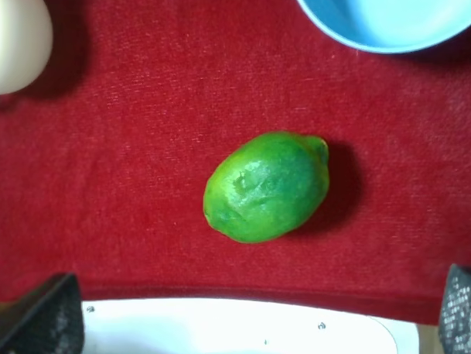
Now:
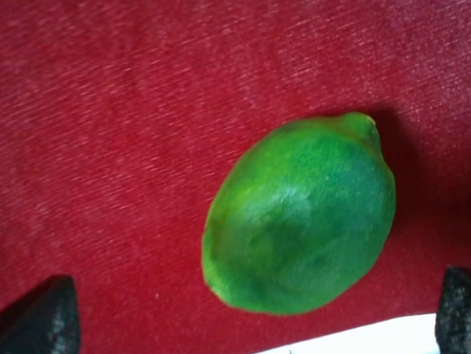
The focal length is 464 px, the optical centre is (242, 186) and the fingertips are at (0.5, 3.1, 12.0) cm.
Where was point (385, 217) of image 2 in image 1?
[308, 195]
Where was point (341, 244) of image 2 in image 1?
[277, 199]
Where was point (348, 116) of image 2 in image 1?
[310, 136]
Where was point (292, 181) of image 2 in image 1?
[261, 157]
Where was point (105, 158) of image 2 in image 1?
[172, 126]
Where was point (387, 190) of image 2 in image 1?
[314, 180]
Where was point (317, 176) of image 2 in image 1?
[275, 157]
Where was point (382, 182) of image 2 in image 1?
[312, 174]
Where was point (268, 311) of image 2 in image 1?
[230, 233]
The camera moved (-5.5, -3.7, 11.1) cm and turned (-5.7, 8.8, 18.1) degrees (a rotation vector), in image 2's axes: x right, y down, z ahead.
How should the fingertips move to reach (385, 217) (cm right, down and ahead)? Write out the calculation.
Match in image 1: (308, 195)
Lens distortion: small
Without the rotation = (308, 195) rotated by (5.7, -8.8, -18.1) degrees = (230, 140)
Parallax in x = 230 - 385 = -155 px
Pixels from centre = 230 - 242 = -12 px
Depth = (focal length × move right - pixels from centre × move ahead) / parallax = (464 × (-5.5) - (-12) × 11.1) / (-155) = (-2552 - (-133.2)) / (-155) = -2418.8 / (-155) = 15.6 cm
Right of the camera = (x - centre x) × depth / focal length = (385 - 242) × 15.6 / 464 = 4.8 cm
Down from the camera = (y - centre y) × depth / focal length = (217 - 186) × 15.6 / 464 = 1.0 cm
Offset = (right, down, depth) - fingertips = (4.8, 1.0, 15.6) - (0.5, 3.1, 12.0) = (4.3, -2.1, 3.6) cm
Between the fingers? no
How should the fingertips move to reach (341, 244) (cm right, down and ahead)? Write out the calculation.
Match in image 1: (277, 199)
Lens distortion: small
Without the rotation = (277, 199) rotated by (5.7, -8.8, -18.1) degrees = (202, 153)
Parallax in x = 202 - 341 = -139 px
Pixels from centre = 202 - 242 = -40 px
Depth = (focal length × move right - pixels from centre × move ahead) / parallax = (464 × (-5.5) - (-40) × 11.1) / (-139) = (-2552 - (-444)) / (-139) = -2108 / (-139) = 15.2 cm
Right of the camera = (x - centre x) × depth / focal length = (341 - 242) × 15.2 / 464 = 3.2 cm
Down from the camera = (y - centre y) × depth / focal length = (244 - 186) × 15.2 / 464 = 1.9 cm
Offset = (right, down, depth) - fingertips = (3.2, 1.9, 15.2) - (0.5, 3.1, 12.0) = (2.7, -1.2, 3.2) cm
Between the fingers? no
